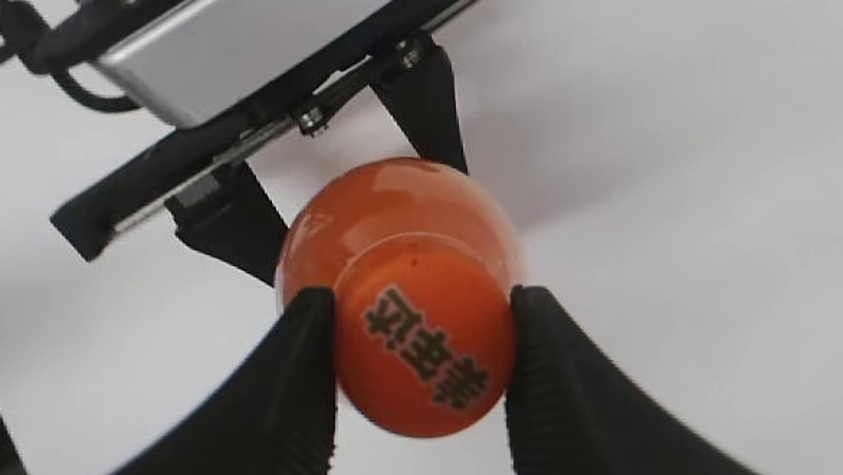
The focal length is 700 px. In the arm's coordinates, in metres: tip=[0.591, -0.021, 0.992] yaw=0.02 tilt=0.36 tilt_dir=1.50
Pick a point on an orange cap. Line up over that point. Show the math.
Orange cap: at (422, 350)
Going straight down, the gripper lands at: (425, 343)
Gap right in the picture ≈ -0.001 m
Gap up in the picture ≈ 0.003 m
Picture right, in the arm's axes = (cos(yaw), sin(yaw)) = (cos(0.02), sin(0.02)) = (1.000, 0.020)
Picture up, in the arm's axes = (-sin(yaw), cos(yaw)) = (-0.020, 1.000)
Move = gap right × picture right + gap up × picture up = -0.001 × (1.000, 0.020) + 0.003 × (-0.020, 1.000) = (-0.001, 0.003) m
Goal = tip + move = (0.591, -0.021) + (-0.001, 0.003) = (0.590, -0.018) m
Length of the move = √((-0.001)² + 0.003²) = 0.003 m
Already lined up (within 0.02 m)? 0.003 < 0.02, so yes
